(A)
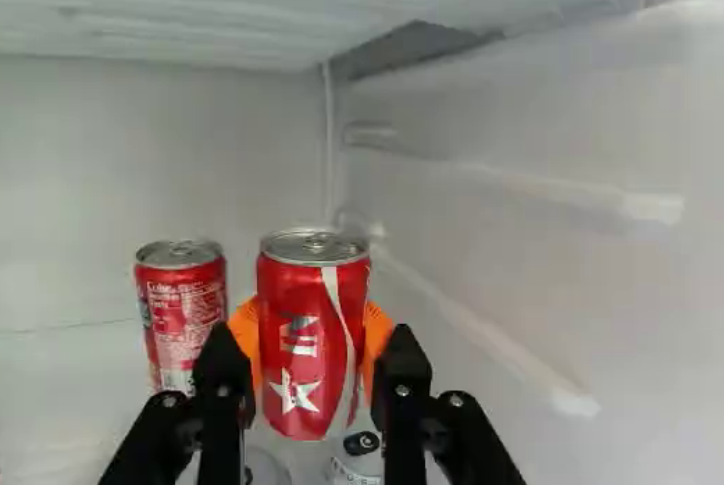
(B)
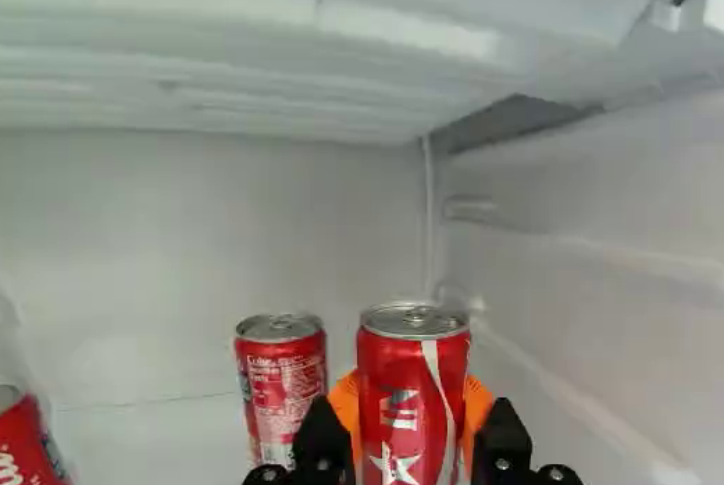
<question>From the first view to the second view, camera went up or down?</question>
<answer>up</answer>
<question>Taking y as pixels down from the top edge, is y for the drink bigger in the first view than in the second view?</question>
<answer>no</answer>
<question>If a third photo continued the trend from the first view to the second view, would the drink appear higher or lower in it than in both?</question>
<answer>lower</answer>
